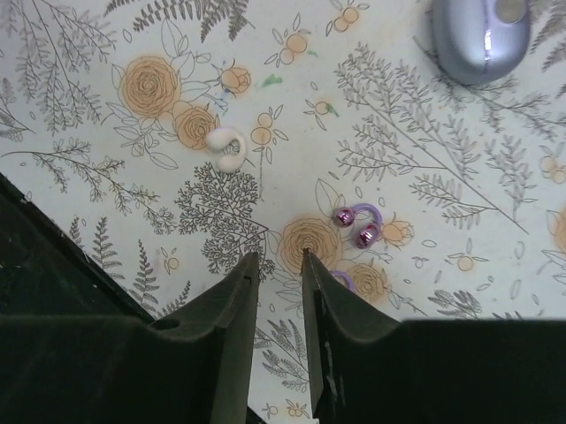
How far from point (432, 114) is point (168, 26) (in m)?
0.17

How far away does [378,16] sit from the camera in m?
0.21

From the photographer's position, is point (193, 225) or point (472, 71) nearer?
point (472, 71)

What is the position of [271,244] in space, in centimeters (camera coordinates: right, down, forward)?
(-0.7, 1.8, 22.5)

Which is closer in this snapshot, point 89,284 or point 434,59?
point 434,59

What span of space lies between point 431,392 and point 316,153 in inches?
7.72

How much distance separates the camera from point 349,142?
216 millimetres

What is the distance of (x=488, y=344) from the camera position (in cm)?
3.2

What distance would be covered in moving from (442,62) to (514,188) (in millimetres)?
88

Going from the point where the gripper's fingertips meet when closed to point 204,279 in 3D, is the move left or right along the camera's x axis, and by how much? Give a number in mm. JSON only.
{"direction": "left", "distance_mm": 51}

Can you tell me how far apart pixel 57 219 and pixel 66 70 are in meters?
0.10

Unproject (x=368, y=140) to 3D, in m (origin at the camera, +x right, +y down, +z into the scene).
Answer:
(0.053, -0.047, 0.215)

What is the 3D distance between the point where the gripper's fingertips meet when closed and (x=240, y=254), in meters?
0.08

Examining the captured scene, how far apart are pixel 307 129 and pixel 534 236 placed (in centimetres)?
15.5

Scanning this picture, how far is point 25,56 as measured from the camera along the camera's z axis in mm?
230

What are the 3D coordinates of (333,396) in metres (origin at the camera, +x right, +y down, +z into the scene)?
(0.010, 0.034, 0.065)

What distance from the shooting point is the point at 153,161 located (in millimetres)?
227

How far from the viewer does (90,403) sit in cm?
3.0

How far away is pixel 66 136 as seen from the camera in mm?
231

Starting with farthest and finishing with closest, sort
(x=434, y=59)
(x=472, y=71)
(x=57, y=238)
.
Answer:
(x=57, y=238) → (x=434, y=59) → (x=472, y=71)

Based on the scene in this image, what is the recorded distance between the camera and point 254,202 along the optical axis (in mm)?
224

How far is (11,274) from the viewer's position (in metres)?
0.24

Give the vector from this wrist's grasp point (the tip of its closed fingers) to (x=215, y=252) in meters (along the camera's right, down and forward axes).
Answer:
(-0.043, 0.005, 0.079)

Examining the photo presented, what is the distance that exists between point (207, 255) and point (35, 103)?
155 mm

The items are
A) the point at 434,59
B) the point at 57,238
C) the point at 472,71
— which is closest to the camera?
the point at 472,71

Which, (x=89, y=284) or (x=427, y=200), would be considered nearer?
(x=427, y=200)

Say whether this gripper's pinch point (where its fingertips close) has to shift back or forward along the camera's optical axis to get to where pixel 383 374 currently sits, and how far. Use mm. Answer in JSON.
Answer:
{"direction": "back", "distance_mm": 106}
